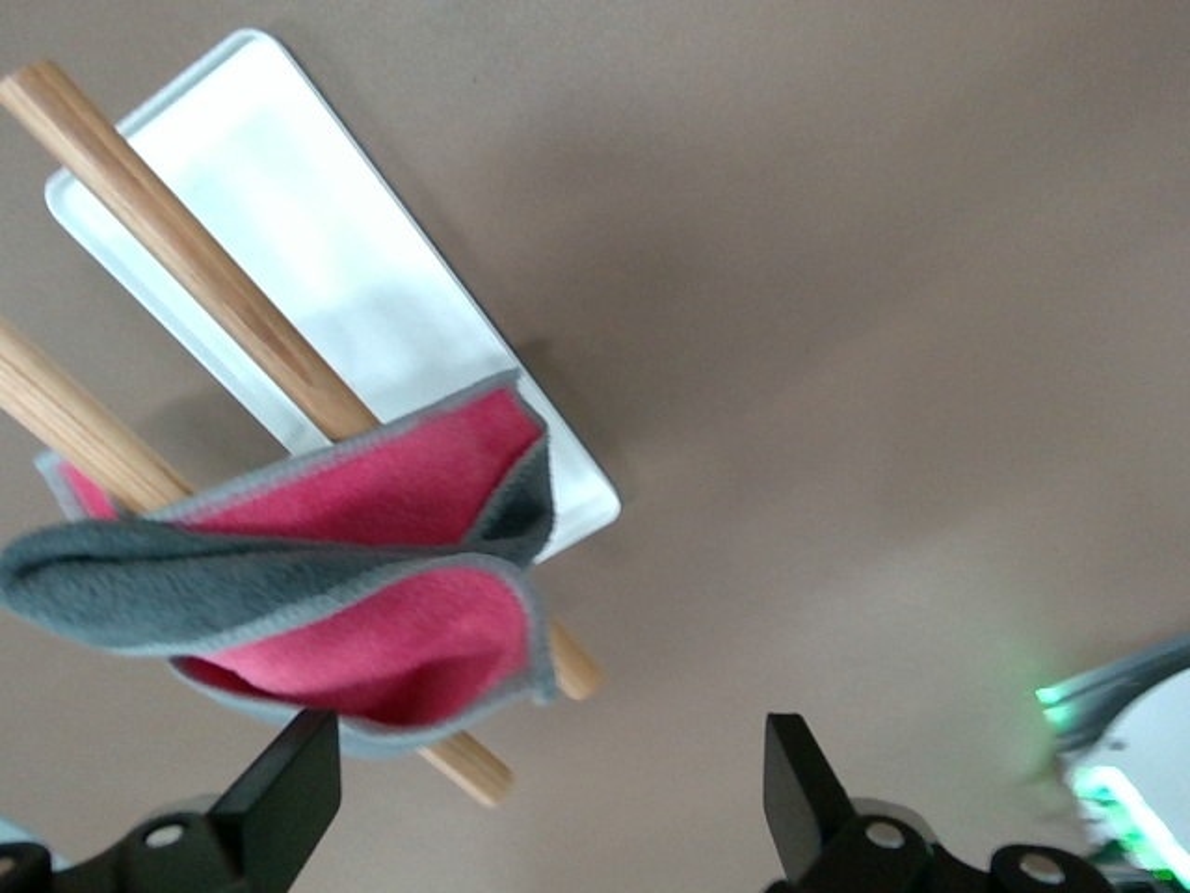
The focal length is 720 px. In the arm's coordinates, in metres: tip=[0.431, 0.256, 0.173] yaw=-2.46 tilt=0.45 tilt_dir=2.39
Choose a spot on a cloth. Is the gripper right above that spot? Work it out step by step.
Cloth: pixel (354, 538)
Where the gripper would land: (554, 684)
Offset right in the image ≈ -0.056 m
Offset up in the image ≈ 0.014 m
Image right, in the arm's axes = (cos(yaw), sin(yaw)) = (cos(-2.46), sin(-2.46)) = (-0.777, -0.630)
Image up, in the arm's axes = (-sin(yaw), cos(yaw)) = (0.630, -0.777)
Move = offset right * image right + offset up * image up = -0.056 * (-0.777, -0.630) + 0.014 * (0.630, -0.777) = (0.052, 0.024) m
Target = tip + move = (0.431, 0.256) + (0.052, 0.024) = (0.483, 0.280) m
Length of the move = sqrt(0.052^2 + 0.024^2) = 0.057 m
Lined up (within 0.02 m)? 0.057 >= 0.02, so no
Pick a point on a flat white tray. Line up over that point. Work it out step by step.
Flat white tray: pixel (374, 279)
Where the gripper would land: (554, 684)
Offset right in the image ≈ -0.066 m
Offset up in the image ≈ 0.052 m
Image right, in the arm's axes = (cos(yaw), sin(yaw)) = (cos(-2.46), sin(-2.46)) = (-0.777, -0.630)
Image up, in the arm's axes = (-sin(yaw), cos(yaw)) = (0.630, -0.777)
Move = offset right * image right + offset up * image up = -0.066 * (-0.777, -0.630) + 0.052 * (0.630, -0.777) = (0.084, 0.001) m
Target = tip + move = (0.431, 0.256) + (0.084, 0.001) = (0.515, 0.257) m
Length of the move = sqrt(0.084^2 + 0.001^2) = 0.084 m
Lined up to begin with (within 0.02 m)? 0.084 >= 0.02, so no
